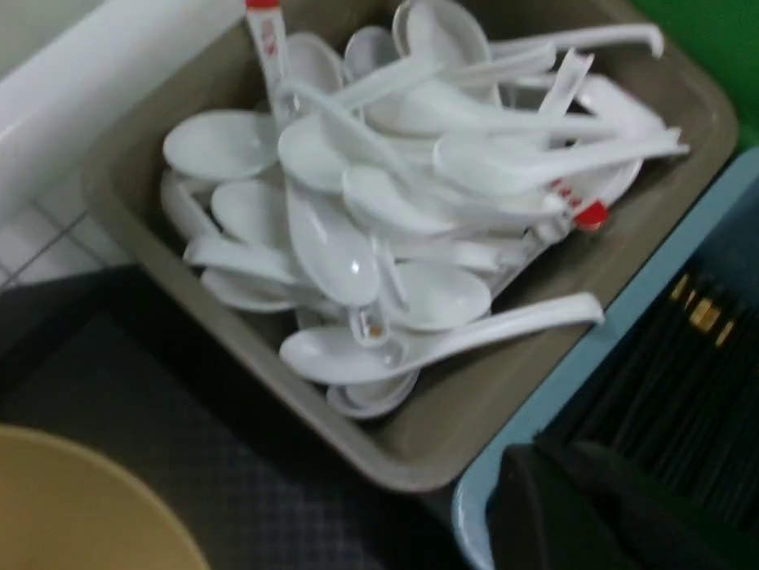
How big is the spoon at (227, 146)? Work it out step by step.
True span ≈ 5.7 cm
Edge pixels: (163, 146), (276, 146)
Span in pixels = 276 - 163 = 113 px
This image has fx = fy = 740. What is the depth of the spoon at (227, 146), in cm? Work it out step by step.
Distance from the camera = focal length * true span / span in pixels = 740 * 5.7 / 113 = 37.3 cm
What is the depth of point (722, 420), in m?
0.42
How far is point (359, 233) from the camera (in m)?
0.37
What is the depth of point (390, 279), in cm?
36.7
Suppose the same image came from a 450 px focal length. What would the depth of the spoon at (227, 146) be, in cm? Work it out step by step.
Distance from the camera = focal length * true span / span in pixels = 450 * 5.7 / 113 = 22.7 cm
